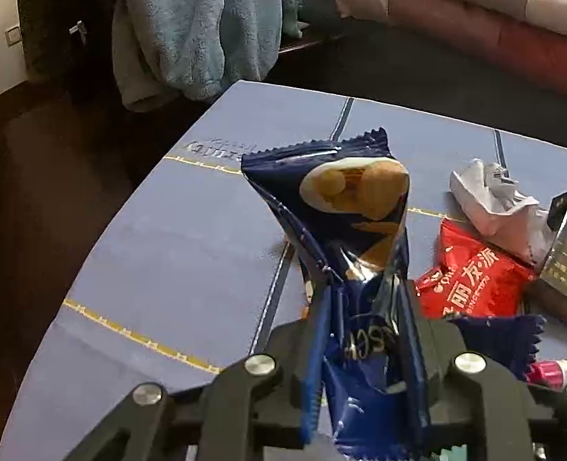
[request] Quick one: the spot at pixel (125, 378) or the spot at pixel (308, 348), which is farther out from the camera?
[reply] spot at pixel (125, 378)
[request] How far does the camera sit from the spot at pixel (244, 21) (mm)? A rough figure will do. Leave out the unit.
[reply] 519
[request] What's the straight distance from the spot at pixel (244, 21) over to the spot at pixel (166, 345) (mm)? A rough figure will do. Leave out the unit.
[reply] 494
[request] In terms of distance to the camera, which is greater: the spot at pixel (56, 83) or the spot at pixel (166, 345)?
[reply] spot at pixel (56, 83)
[request] what's the real distance the spot at pixel (308, 348) to the spot at pixel (125, 378)
(in mm) A rough figure will do. Leave out the unit.
[reply] 158
[request] Say the depth of the spot at pixel (209, 56). (in mm) A rough figure will do. Leave out the unit.
[reply] 486
